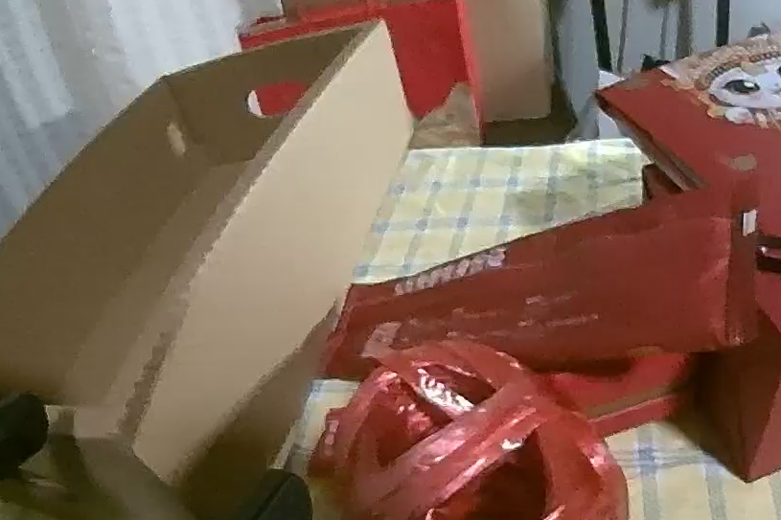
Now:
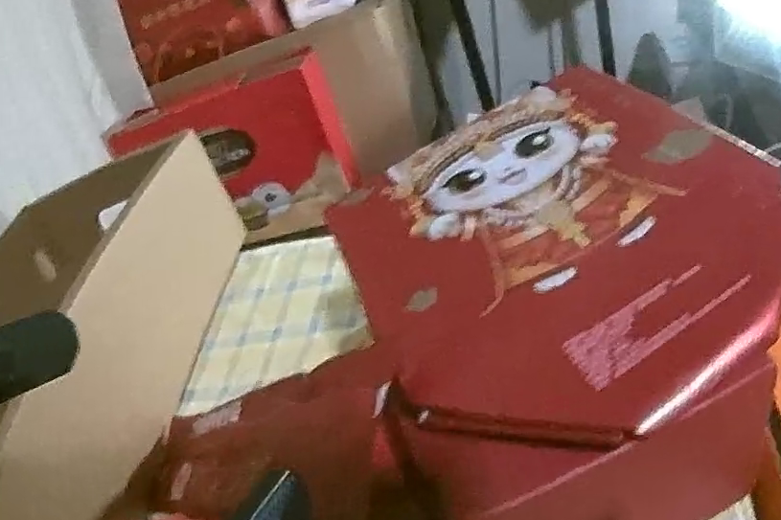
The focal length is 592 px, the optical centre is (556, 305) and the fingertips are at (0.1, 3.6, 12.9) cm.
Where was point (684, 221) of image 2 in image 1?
out of view
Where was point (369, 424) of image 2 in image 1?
[725, 250]
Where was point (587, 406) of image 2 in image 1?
out of view
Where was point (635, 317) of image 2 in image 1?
out of view
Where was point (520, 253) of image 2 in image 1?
out of view
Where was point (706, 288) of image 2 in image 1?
out of view
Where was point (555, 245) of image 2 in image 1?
out of view
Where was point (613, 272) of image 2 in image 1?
out of view
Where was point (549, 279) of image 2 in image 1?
out of view
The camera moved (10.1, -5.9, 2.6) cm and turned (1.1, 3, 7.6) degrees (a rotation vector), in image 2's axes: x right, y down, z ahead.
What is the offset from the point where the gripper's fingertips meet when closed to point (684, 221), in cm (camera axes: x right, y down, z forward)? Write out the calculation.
Same point in image 1: out of view, so can't triangulate
Estimated depth ≈ 19.7 cm
Right of the camera ≈ 4.4 cm
Down from the camera ≈ -2.9 cm
From the fingertips = (right, down, depth) − fingertips = (4.4, -2.9, 19.7) − (0.1, 3.6, 12.9) = (4.3, -6.5, 6.8) cm
Would the fingertips close on that exact spot? no
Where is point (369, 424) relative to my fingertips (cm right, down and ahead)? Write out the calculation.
Same point in image 1: (725, 250)
Lens distortion: small
With the camera's turn undone = (725, 250) rotated by (-1.1, -3, -7.6) degrees = (684, 243)
Parallax in x = 684 − 369 = 315 px
Pixels from centre = 684 − 556 = 128 px
Depth = (focal length × move right − pixels from centre × move ahead) ÷ parallax = (592 × 10.1 − 128 × 2.6) ÷ 315 = (5979.2 − 332.8) ÷ 315 = 5646.4 ÷ 315 = 17.9 cm
Right of the camera ≈ -5.9 cm
Down from the camera ≈ 3.8 cm
From the fingertips = (right, down, depth) − fingertips = (-5.9, 3.8, 17.9) − (0.1, 3.6, 12.9) = (-6.0, 0.2, 5.0) cm
Would the fingertips close on that exact spot? no
